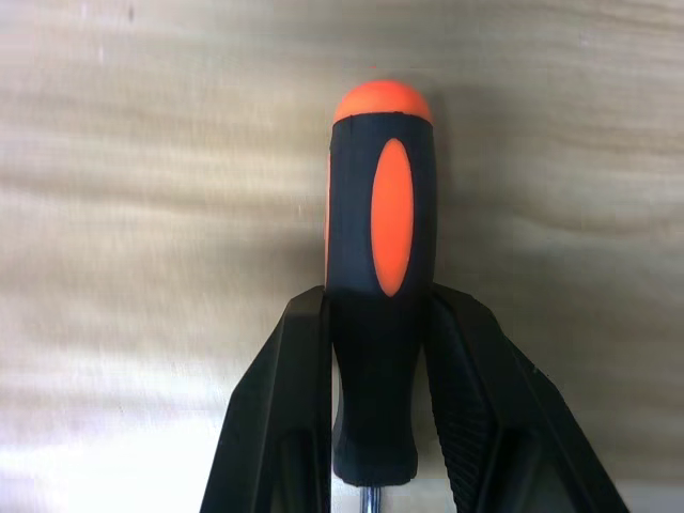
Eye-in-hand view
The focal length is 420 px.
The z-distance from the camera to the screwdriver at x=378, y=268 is 0.083 metres.
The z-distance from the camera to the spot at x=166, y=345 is 0.107 metres.
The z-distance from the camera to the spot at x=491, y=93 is 0.109 metres.
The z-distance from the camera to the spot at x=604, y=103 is 0.110 metres.
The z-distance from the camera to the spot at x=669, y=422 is 0.105 metres.
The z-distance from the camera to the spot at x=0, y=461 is 0.106 metres.
